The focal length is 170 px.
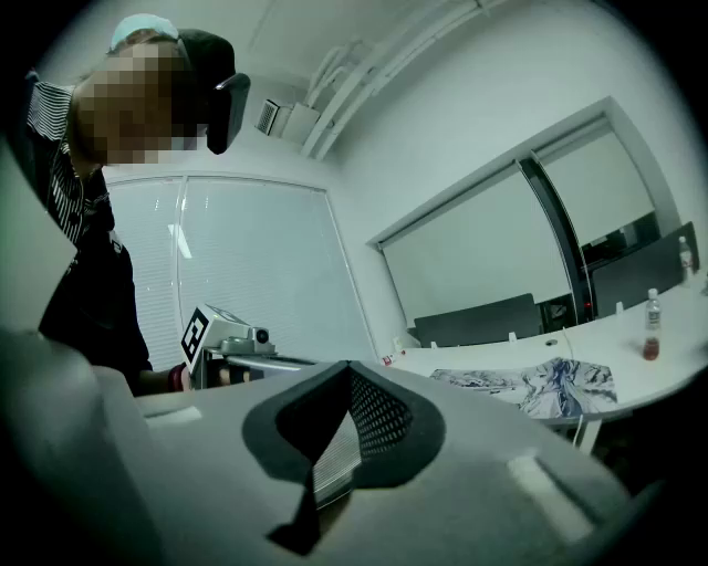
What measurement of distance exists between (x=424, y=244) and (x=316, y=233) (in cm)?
85.6

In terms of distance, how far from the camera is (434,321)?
108.4cm

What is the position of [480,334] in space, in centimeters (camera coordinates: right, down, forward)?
(78.0, 32.9, 84.6)

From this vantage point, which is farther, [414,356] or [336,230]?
[336,230]

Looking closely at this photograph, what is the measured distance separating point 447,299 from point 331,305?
0.869m

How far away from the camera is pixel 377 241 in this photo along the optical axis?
1579mm

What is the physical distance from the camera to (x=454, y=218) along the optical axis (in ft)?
3.433

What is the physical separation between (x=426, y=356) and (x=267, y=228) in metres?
1.403

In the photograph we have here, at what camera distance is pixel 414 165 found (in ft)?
3.460

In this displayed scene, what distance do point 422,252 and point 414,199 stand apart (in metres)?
0.417

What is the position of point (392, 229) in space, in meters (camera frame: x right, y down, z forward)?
(0.342, -0.438, 1.377)

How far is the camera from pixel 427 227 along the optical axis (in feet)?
3.972

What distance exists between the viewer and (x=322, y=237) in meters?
1.312

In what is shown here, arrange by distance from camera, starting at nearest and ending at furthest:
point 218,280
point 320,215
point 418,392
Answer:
point 418,392 → point 218,280 → point 320,215

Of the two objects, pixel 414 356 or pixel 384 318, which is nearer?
pixel 414 356

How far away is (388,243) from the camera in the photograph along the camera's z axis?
4.994 feet

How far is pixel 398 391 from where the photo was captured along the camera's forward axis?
0.070 meters

